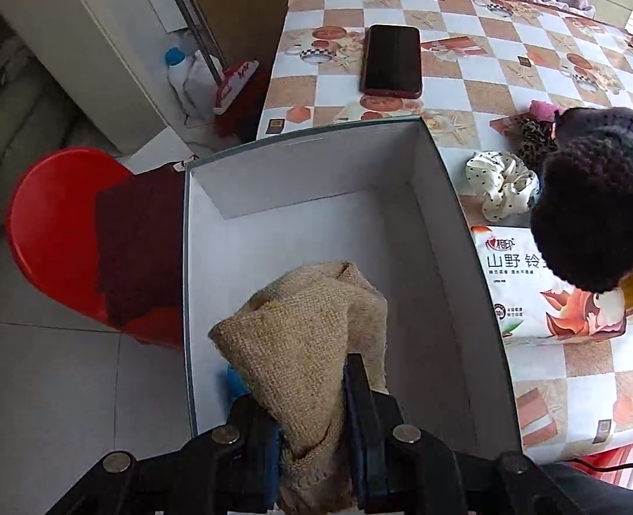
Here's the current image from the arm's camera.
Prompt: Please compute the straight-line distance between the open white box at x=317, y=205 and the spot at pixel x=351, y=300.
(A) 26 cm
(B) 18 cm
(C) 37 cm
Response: (A) 26 cm

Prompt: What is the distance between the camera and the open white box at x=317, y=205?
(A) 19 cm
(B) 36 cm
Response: (B) 36 cm

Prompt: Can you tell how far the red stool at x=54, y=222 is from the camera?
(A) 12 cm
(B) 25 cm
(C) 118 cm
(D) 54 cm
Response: (D) 54 cm

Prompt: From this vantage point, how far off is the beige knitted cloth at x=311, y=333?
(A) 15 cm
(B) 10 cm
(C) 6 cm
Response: (B) 10 cm

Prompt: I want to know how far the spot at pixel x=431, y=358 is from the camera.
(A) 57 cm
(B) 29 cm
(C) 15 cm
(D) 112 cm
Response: (B) 29 cm

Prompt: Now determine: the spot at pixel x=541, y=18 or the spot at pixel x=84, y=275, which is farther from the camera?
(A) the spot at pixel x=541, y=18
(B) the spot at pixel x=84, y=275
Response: (B) the spot at pixel x=84, y=275

